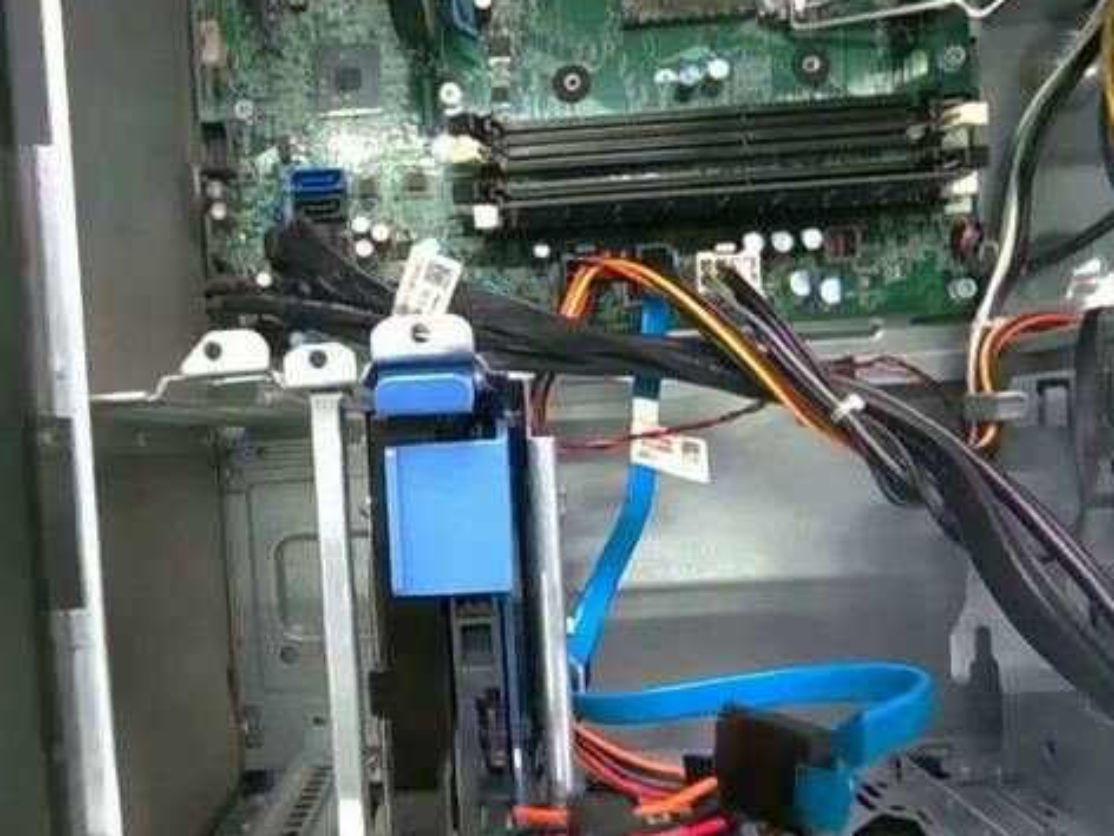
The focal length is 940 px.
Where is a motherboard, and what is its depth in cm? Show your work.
Location: (529, 86)
Edge pixels: (199, 109), (980, 109)
Apparent size = 980 - 199 = 781 px
Physical size ~ 23.9 cm
Depth = focal length * physical size / apparent size = 940 * 23.9 / 781 = 28.8 cm
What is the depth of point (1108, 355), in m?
0.231
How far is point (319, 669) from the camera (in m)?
0.320
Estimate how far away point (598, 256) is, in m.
0.271
